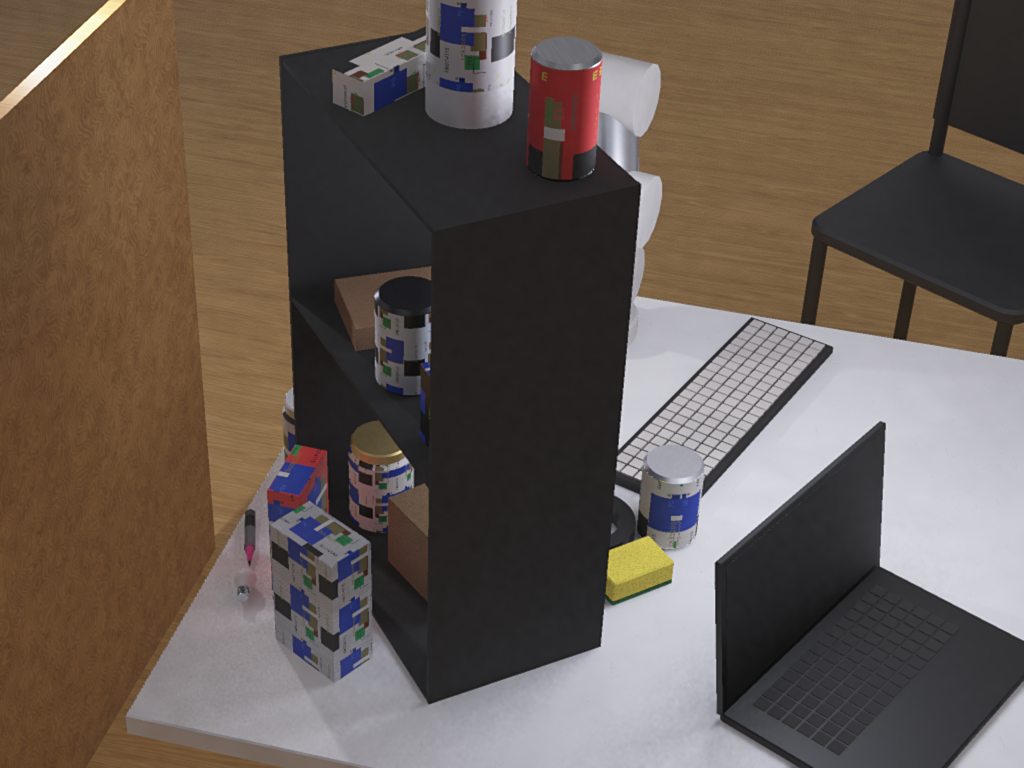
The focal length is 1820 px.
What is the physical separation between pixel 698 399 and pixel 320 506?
0.594m

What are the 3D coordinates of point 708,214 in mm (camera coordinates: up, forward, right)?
(392, 4209, 454)

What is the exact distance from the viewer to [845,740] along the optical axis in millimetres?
1953

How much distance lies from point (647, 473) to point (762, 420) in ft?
1.001

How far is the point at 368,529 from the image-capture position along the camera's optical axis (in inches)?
86.81

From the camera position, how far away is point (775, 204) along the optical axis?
4258 mm

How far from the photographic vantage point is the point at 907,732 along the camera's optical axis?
6.453 ft

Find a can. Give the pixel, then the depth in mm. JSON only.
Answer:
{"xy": [563, 108], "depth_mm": 1672}

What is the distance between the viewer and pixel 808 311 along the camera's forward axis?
3380 millimetres

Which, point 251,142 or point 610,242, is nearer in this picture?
point 610,242

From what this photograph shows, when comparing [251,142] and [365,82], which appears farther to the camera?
[251,142]

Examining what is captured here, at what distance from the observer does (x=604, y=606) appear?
6.688ft

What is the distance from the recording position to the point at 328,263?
208.7 cm

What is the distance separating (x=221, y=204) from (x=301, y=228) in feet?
7.150

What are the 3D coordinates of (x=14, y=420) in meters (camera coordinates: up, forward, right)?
(-0.047, 2.335, -0.638)

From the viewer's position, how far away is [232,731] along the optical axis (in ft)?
6.395

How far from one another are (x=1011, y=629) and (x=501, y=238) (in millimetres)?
850

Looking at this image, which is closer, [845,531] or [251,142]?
[845,531]
